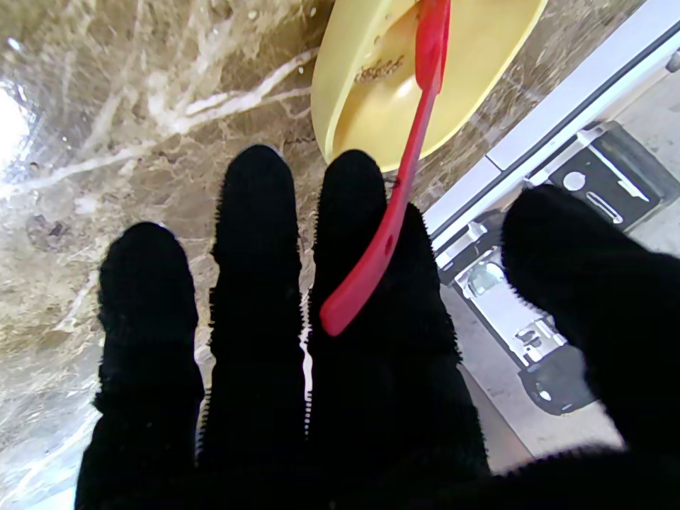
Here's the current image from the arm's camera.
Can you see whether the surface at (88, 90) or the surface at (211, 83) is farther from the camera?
The surface at (211, 83)
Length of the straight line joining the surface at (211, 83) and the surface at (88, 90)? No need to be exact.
4cm
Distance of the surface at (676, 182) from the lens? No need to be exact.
37cm
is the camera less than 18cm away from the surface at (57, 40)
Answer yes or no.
Yes
